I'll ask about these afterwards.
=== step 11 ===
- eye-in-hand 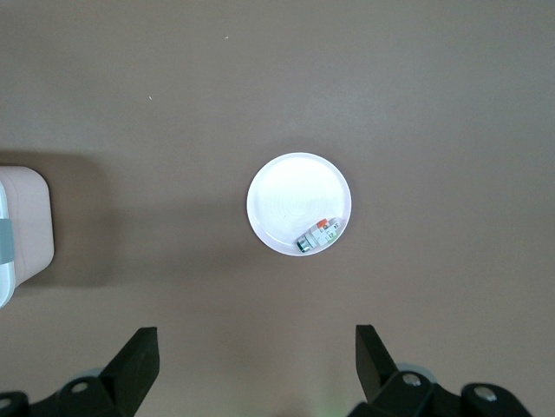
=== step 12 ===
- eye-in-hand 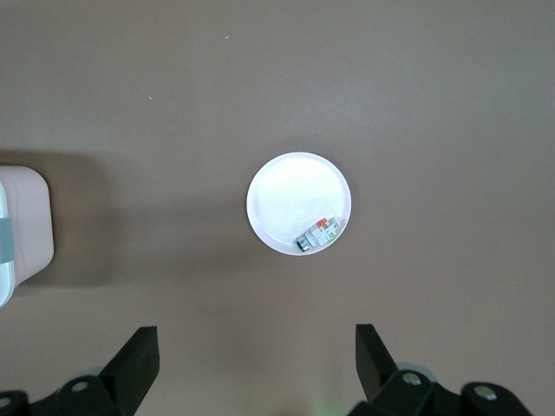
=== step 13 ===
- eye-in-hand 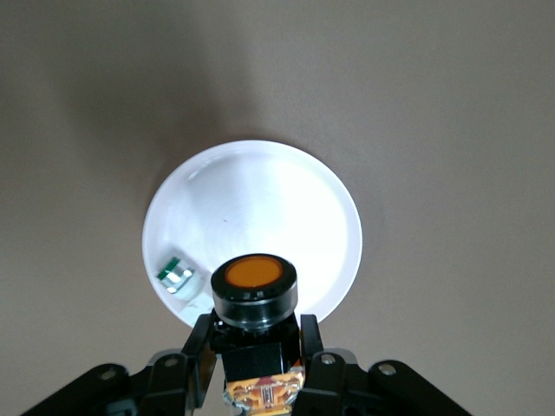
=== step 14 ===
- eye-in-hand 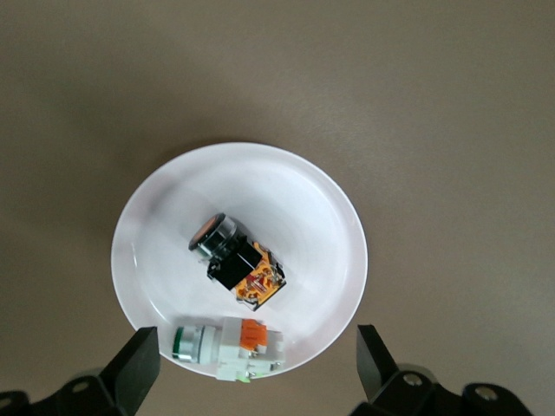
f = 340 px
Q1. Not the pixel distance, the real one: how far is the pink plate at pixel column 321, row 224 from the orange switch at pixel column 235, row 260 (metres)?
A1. Approximately 0.070 metres

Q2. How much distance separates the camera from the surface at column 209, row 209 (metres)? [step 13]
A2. Approximately 0.288 metres

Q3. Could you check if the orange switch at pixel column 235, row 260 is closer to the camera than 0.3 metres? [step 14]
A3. Yes

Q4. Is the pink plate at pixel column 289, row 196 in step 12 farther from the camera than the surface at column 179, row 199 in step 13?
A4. Yes

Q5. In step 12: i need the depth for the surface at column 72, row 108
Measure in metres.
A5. Approximately 0.591 metres

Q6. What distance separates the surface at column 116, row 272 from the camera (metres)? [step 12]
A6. Approximately 0.639 metres

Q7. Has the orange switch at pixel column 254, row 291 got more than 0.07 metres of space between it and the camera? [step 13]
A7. Yes

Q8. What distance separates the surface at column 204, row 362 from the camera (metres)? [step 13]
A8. Approximately 0.134 metres

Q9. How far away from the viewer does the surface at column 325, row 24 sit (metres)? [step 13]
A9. Approximately 0.258 metres

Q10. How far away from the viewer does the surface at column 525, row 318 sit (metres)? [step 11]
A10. Approximately 0.638 metres

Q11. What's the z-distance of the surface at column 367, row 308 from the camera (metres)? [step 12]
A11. Approximately 0.641 metres

